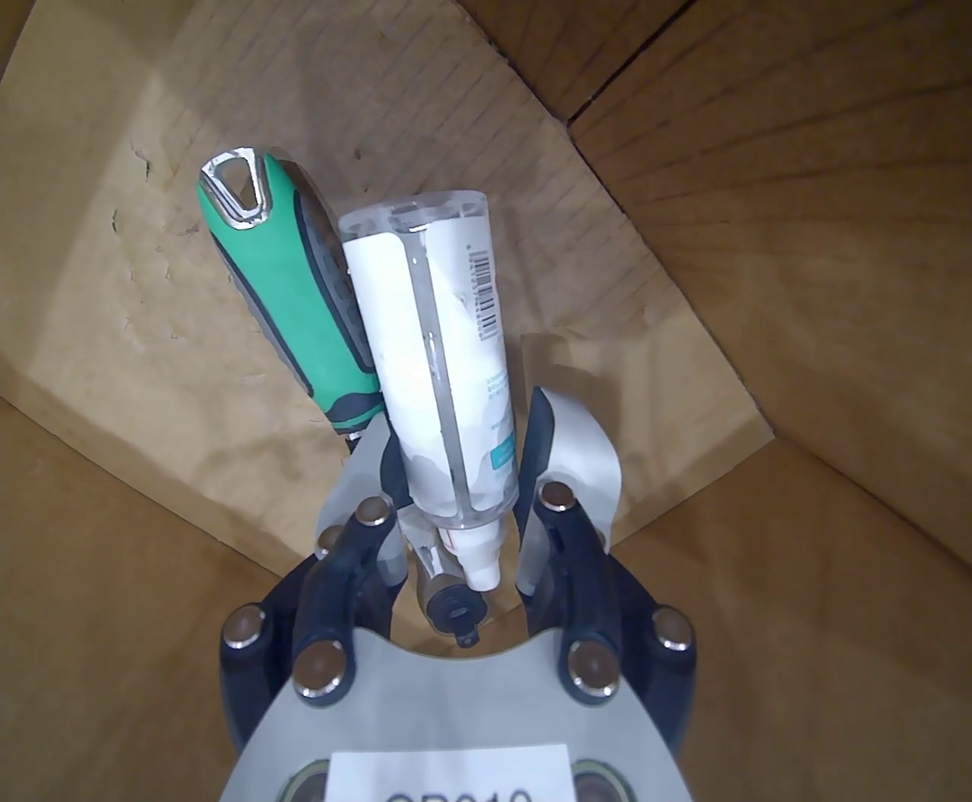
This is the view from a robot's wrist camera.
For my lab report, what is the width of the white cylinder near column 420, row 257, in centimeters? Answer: Close to 3.5 centimeters.
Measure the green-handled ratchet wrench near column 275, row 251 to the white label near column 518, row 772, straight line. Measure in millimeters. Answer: Straight line: 129 millimeters.
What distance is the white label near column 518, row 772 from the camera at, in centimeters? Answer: It's 4.7 centimeters away.
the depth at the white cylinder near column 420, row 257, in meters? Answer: It's 0.083 meters away.
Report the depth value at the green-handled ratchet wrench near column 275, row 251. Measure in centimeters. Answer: The depth is 10.7 centimeters.
